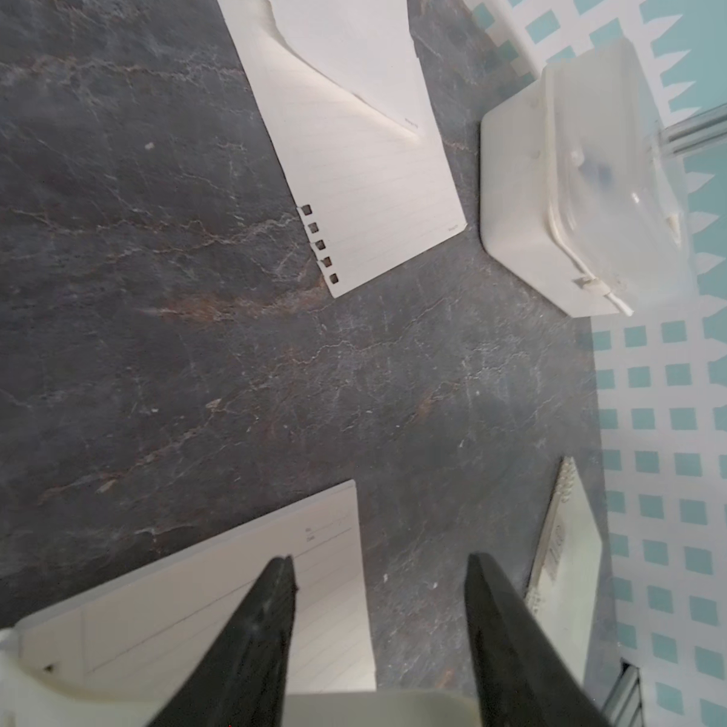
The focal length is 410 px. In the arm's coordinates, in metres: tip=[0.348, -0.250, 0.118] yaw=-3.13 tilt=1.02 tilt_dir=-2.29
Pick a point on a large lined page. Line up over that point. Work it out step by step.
Large lined page: pixel (122, 640)
Going straight down, the gripper lands at: (183, 527)
Gap right in the picture ≈ -0.017 m
Gap up in the picture ≈ -0.033 m
Picture right, in the arm's axes = (cos(yaw), sin(yaw)) = (cos(-3.13), sin(-3.13)) = (-1.000, -0.012)
Picture up, in the arm's axes = (-sin(yaw), cos(yaw)) = (0.012, -1.000)
Move = gap right × picture right + gap up × picture up = -0.017 × (-1.000, -0.012) + (-0.033) × (0.012, -1.000) = (0.017, 0.033) m
Target = tip + move = (0.348, -0.250) + (0.017, 0.033) = (0.365, -0.217) m
Distance to move = √(0.017² + 0.033²) = 0.037 m
Already lined up (within 0.02 m)? 0.037 ≥ 0.02, so no
